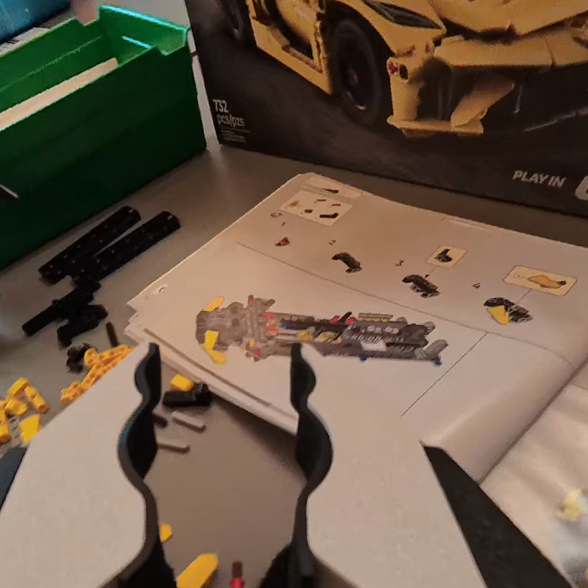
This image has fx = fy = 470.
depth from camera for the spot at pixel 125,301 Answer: The depth is 36.4cm.
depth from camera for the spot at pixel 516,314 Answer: The depth is 27.0cm.
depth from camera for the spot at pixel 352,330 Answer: The depth is 29.2cm.
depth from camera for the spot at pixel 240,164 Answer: The depth is 48.3cm.
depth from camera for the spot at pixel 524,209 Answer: The depth is 36.0cm.
